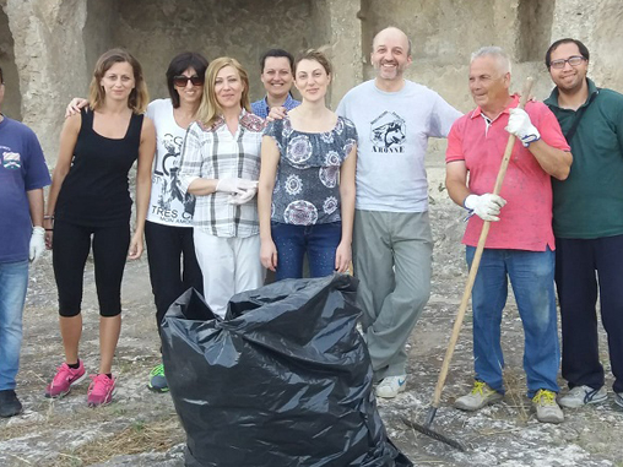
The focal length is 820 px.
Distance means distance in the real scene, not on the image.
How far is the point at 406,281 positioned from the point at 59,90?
5.22 metres

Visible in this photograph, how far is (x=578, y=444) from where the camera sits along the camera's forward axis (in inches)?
138

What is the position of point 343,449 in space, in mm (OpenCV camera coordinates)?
(115, 764, 2903)

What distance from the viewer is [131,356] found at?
4997 mm

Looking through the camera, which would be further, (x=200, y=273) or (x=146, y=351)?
(x=146, y=351)

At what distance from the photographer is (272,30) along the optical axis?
10.5 m

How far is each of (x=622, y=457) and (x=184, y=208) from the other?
7.43ft

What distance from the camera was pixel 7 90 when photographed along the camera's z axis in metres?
9.80

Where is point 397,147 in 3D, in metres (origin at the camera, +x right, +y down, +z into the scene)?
(0.42, -0.41, 3.95)

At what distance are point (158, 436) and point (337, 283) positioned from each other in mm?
1245

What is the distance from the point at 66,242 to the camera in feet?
13.1

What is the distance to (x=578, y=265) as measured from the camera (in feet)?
12.5

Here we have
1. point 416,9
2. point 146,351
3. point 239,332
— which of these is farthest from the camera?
point 416,9

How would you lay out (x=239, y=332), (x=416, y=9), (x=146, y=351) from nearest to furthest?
(x=239, y=332) → (x=146, y=351) → (x=416, y=9)

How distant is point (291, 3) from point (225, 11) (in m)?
0.86

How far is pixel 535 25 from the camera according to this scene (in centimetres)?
900

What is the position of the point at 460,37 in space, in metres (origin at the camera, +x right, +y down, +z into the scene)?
(1.72, -2.27, 9.46)

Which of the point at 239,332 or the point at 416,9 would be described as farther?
the point at 416,9

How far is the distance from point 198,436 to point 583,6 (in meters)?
5.91

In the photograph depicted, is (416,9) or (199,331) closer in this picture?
(199,331)

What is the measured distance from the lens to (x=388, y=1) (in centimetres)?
966

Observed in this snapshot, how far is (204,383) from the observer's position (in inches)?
113

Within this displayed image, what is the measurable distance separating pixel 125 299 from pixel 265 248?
3.13 metres
